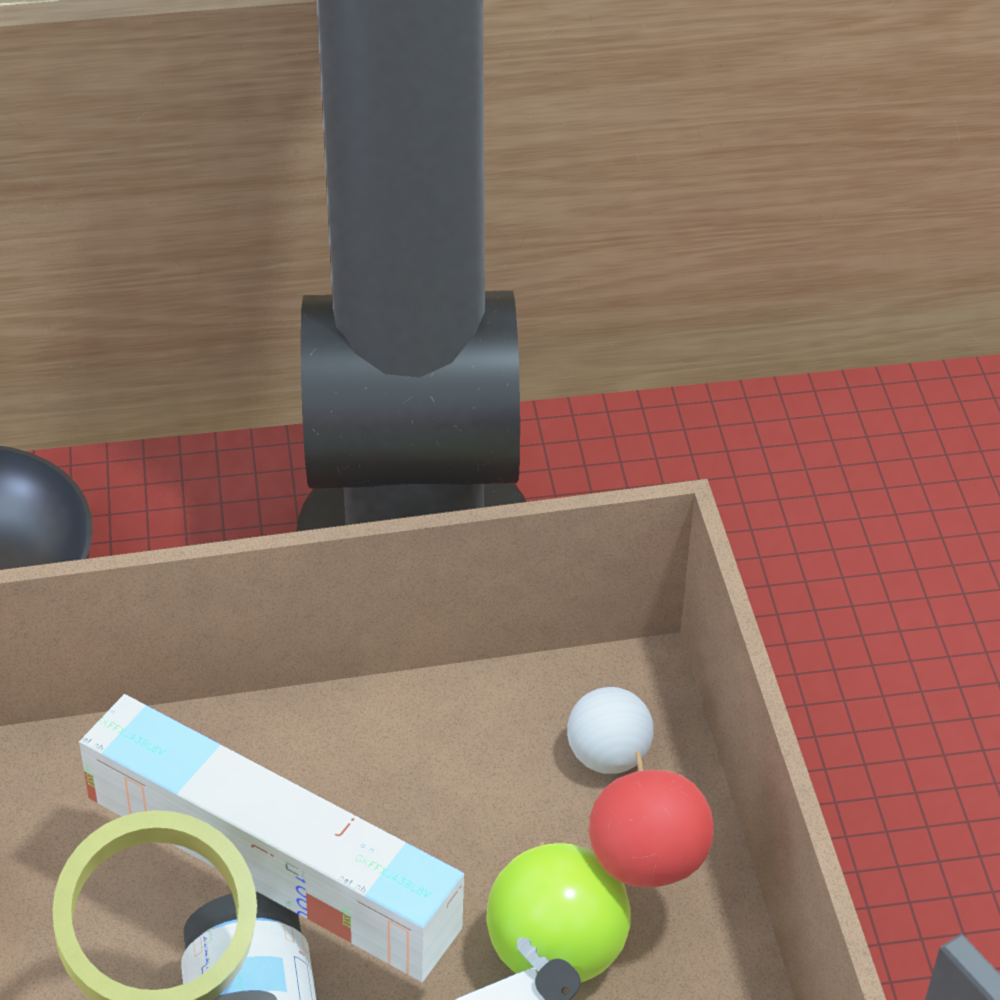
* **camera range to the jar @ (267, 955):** 106.8 centimeters
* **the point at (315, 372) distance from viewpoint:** 116.8 centimeters
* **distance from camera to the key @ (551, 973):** 106.9 centimeters
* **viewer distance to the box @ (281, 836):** 106.1 centimeters
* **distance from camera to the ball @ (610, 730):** 118.6 centimeters
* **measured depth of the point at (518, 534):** 120.1 centimeters
